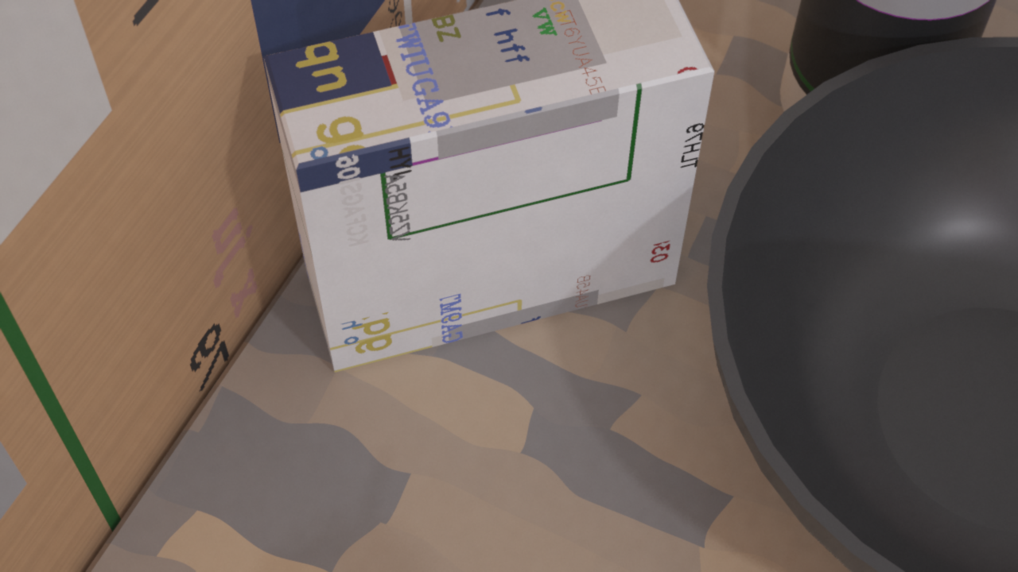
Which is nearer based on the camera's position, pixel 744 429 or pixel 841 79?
pixel 744 429

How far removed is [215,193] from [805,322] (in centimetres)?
13.6

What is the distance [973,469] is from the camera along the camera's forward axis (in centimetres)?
32.6

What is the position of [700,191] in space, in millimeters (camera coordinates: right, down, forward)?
(49, -24, 373)

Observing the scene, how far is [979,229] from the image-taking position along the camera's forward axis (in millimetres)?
354

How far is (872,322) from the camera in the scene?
1.134 ft

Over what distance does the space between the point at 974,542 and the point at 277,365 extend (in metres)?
0.16

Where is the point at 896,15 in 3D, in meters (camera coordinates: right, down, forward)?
(0.088, -0.061, 0.332)

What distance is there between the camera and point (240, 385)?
34.1cm

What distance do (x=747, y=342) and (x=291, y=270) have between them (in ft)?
0.39

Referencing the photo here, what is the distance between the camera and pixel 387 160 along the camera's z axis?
28.3cm

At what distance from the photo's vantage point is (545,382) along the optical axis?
34.2 centimetres

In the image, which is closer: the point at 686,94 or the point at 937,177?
the point at 686,94

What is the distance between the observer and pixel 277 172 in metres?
0.34

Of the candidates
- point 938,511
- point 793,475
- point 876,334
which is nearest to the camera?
point 793,475

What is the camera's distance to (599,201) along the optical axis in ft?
1.04

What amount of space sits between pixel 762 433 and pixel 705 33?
6.15 inches
